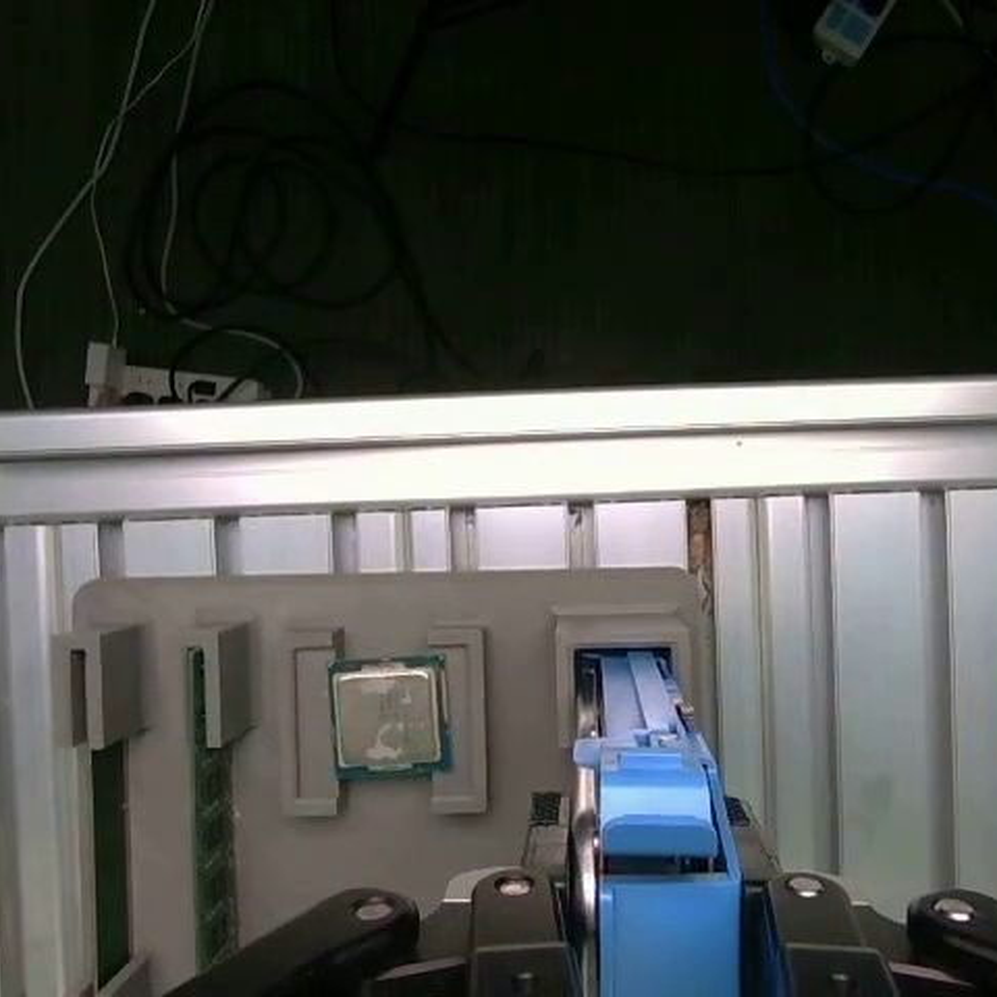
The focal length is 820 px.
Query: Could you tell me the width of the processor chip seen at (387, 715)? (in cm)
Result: 3.6
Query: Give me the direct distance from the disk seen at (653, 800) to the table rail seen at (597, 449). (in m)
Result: 0.167
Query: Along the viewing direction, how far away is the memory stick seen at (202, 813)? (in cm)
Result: 24.5
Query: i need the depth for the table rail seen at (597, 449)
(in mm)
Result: 277
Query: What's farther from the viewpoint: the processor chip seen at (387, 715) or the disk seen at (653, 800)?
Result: processor chip
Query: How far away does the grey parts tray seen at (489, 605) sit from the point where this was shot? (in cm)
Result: 26.8
